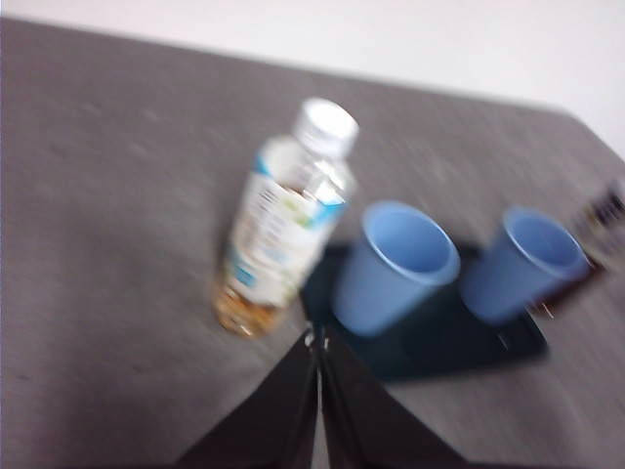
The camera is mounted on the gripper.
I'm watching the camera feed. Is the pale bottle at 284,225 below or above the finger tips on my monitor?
above

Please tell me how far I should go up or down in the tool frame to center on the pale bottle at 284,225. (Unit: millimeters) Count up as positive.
-21

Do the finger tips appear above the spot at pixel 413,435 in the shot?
yes

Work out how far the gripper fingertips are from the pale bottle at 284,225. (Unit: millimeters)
161

